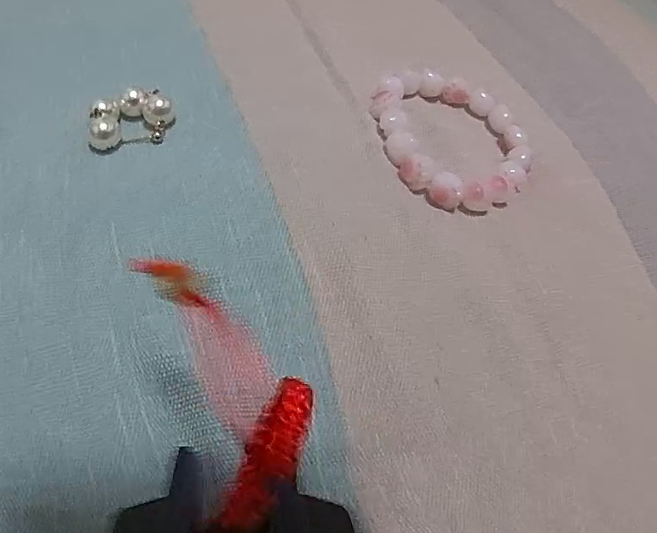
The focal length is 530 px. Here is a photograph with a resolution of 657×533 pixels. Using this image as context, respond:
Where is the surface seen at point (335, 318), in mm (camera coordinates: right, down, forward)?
(2, 14, 145)

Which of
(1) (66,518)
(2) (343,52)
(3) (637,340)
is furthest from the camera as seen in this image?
(2) (343,52)

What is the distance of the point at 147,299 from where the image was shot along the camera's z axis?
13.5 centimetres

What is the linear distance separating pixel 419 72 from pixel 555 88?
95 mm

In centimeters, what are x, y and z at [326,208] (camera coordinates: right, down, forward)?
(0.0, -1.9, 16.7)

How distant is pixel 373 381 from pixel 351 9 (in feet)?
0.68

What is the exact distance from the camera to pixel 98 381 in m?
0.12

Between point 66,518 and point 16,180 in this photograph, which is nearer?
point 66,518

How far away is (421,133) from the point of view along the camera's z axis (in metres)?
0.20

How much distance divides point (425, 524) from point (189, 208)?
0.369ft

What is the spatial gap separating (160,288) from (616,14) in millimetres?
492

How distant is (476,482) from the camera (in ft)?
0.42

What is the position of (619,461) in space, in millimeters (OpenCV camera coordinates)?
(98, 58, 144)

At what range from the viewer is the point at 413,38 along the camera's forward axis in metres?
0.25

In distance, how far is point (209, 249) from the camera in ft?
0.49

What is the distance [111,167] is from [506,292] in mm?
135

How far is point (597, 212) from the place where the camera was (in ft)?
0.67

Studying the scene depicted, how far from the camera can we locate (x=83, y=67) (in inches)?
7.44

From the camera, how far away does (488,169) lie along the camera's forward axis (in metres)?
0.20

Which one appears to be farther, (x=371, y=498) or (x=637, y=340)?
(x=637, y=340)

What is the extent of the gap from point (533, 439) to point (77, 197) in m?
0.16

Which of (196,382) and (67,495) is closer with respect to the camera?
(67,495)

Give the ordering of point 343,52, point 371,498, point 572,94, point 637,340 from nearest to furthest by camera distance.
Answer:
point 371,498, point 637,340, point 343,52, point 572,94
